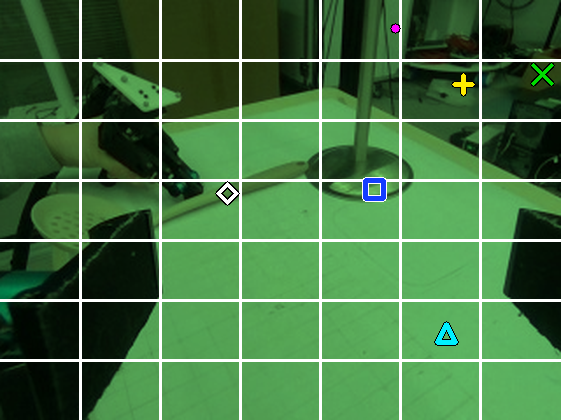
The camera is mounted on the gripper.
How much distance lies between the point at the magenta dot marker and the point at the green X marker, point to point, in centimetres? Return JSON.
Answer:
{"value_cm": 103.3}
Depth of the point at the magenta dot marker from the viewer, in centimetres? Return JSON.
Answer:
{"value_cm": 254.8}
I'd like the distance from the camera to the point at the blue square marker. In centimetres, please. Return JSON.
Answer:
{"value_cm": 48.2}
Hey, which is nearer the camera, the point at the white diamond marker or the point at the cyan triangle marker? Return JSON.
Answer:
{"value": "point at the cyan triangle marker"}
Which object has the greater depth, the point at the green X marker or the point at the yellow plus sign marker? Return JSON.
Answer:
{"value": "point at the yellow plus sign marker"}
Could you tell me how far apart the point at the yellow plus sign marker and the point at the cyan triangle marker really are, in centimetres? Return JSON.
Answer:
{"value_cm": 310.5}
